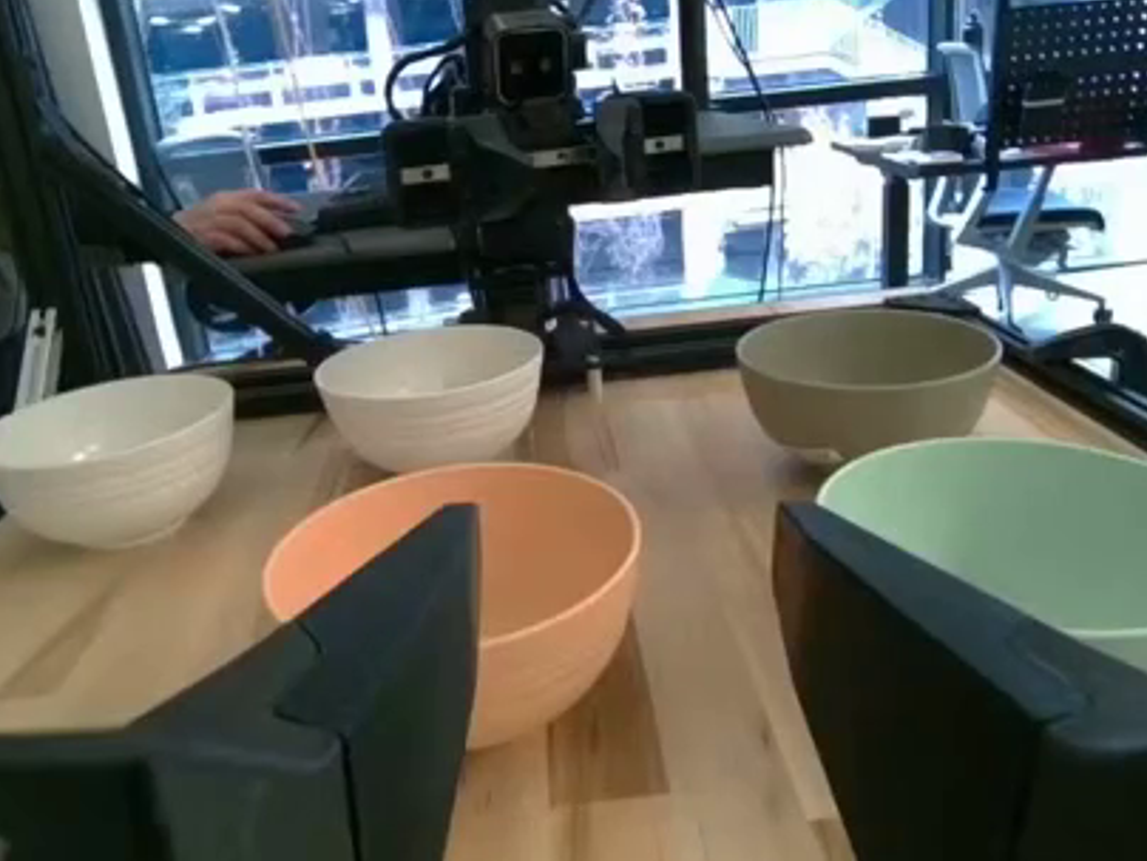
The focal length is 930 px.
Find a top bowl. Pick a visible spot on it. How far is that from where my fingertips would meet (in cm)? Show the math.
Where the fingertips would meet: at (640, 541), depth ≈ 10.9 cm
Top bowl: at (915, 356), depth ≈ 59.1 cm
Forward = object depth - fingertip depth = 59.1 - 10.9 = 48.2 cm
Right of the fingertips ≈ 22.3 cm
Down from the fingertips ≈ -3.5 cm
Straight-line distance = √(forward² + right² + down²) = √(48.2² + 22.3² + (-3.5)²) = 53.2 cm
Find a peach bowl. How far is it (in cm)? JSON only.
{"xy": [563, 527], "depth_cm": 41.5}
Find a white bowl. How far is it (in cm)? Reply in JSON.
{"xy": [100, 464], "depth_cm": 50.2}
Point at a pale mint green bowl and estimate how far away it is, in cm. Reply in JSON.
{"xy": [1060, 524], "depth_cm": 39.2}
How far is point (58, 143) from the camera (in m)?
0.688
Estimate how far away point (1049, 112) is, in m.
2.266
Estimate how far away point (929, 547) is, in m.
0.414
